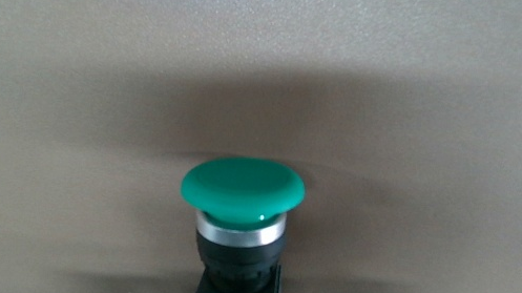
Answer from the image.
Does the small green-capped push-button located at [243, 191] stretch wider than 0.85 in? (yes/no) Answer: yes
